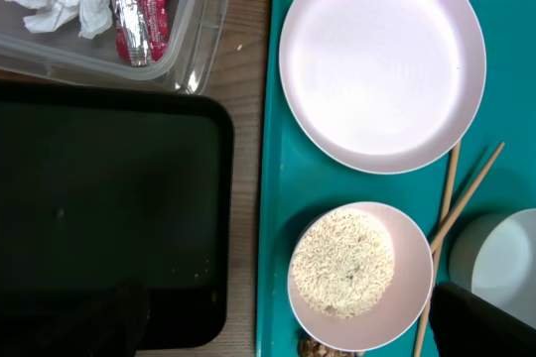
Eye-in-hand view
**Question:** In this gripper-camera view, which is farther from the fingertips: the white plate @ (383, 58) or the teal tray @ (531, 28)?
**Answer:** teal tray

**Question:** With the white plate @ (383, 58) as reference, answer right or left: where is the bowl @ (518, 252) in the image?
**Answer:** right

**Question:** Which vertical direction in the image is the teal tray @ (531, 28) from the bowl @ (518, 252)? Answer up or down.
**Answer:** up

